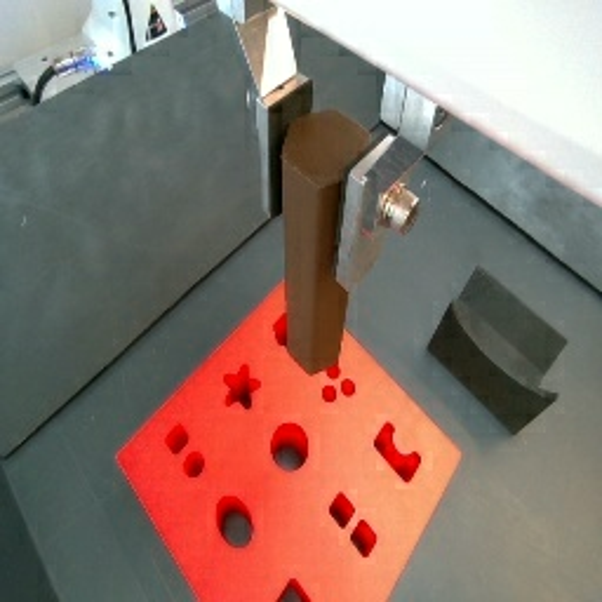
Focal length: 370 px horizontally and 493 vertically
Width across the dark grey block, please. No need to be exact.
About 6 inches.
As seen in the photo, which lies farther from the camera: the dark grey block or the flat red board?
The dark grey block.
